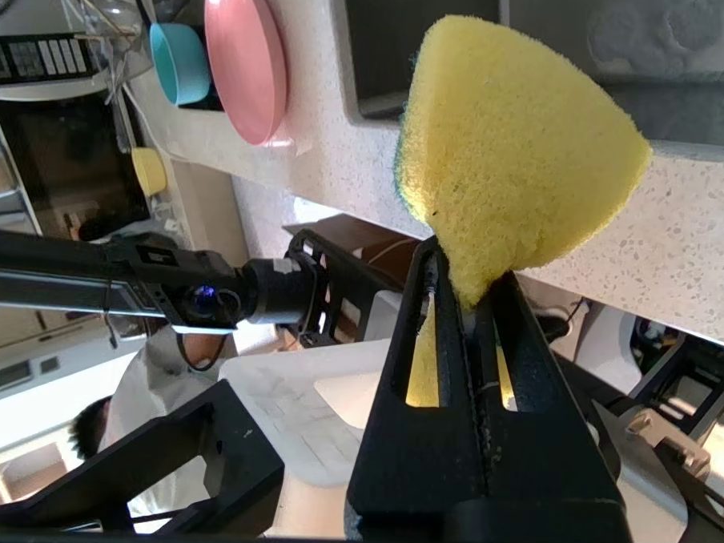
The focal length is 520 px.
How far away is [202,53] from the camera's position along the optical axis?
31.11 inches

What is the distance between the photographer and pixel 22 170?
135.1 centimetres

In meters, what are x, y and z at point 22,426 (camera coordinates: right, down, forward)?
(-2.161, 0.992, 3.487)

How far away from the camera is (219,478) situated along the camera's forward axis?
0.314 meters

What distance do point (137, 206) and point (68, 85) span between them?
35.2 cm

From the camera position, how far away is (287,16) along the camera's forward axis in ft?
1.883

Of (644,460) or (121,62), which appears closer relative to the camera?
(644,460)

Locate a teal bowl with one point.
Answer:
(180,60)

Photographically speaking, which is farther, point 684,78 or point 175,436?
point 684,78

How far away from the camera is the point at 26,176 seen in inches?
53.52

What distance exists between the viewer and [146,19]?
1.028 meters

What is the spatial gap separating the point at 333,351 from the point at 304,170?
303 millimetres

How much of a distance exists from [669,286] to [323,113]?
1.322 ft

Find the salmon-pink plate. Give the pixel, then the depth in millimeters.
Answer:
(247, 60), 658 millimeters

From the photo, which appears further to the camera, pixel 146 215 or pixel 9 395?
pixel 9 395

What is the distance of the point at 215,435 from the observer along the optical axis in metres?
0.322

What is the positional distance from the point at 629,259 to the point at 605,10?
28.9cm

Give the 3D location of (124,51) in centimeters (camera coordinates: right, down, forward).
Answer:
(-49.7, -46.3, 113.8)

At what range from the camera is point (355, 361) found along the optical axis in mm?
407
